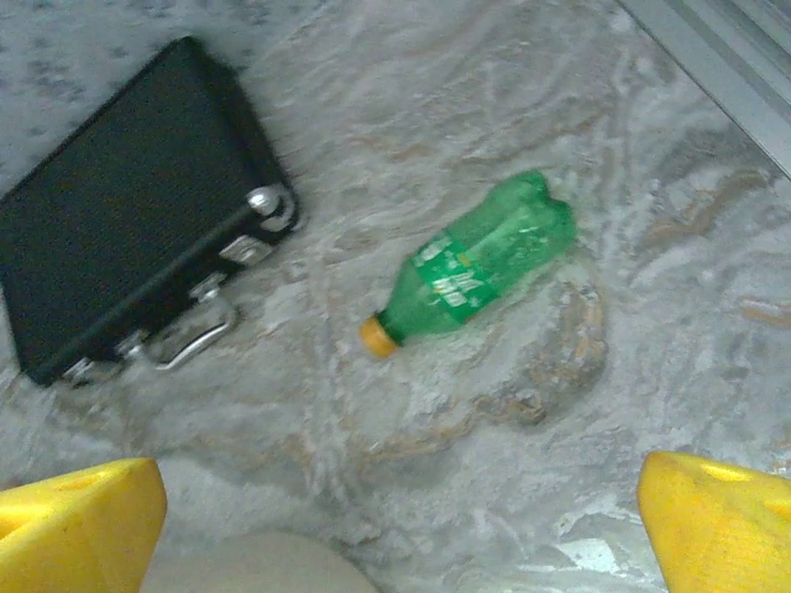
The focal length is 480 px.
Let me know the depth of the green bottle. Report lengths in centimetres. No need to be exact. Approximately 30 centimeters.
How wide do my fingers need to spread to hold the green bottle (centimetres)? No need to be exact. The green bottle: about 5 centimeters.
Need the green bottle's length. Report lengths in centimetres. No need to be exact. Probably 16 centimeters.
